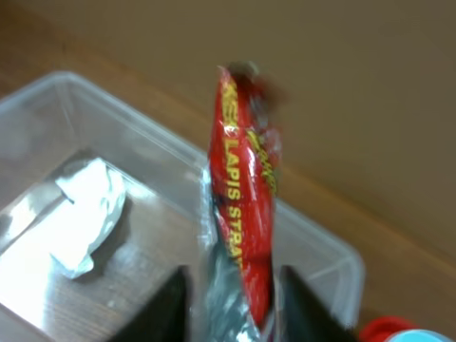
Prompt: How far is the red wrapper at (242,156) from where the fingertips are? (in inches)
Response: 1.6 in.

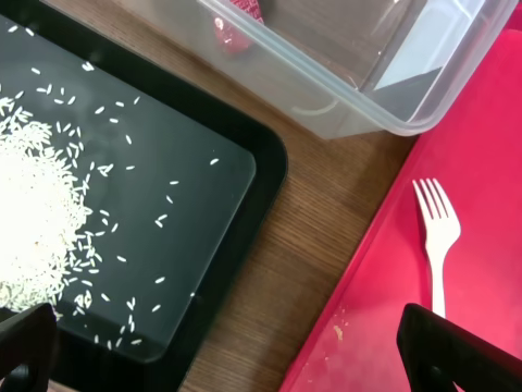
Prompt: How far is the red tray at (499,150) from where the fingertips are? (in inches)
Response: 11.7 in.

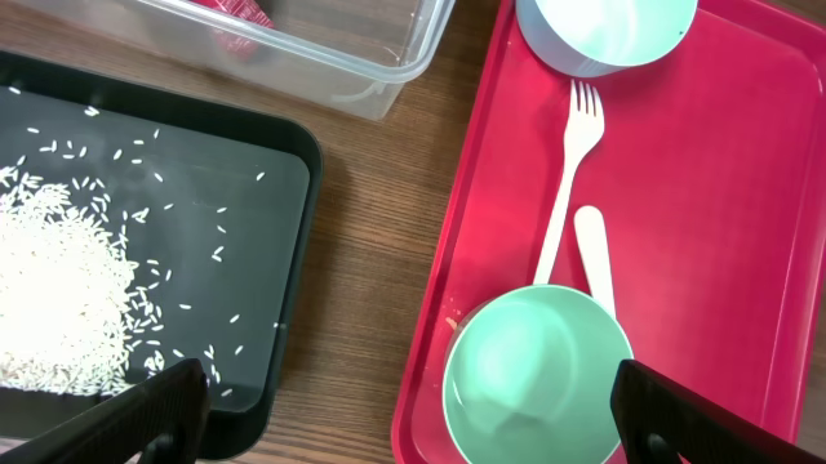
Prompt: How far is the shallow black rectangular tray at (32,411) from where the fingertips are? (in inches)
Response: 9.9 in.

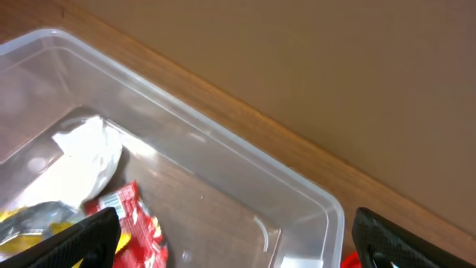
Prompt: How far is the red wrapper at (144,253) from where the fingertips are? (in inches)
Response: 6.2 in.

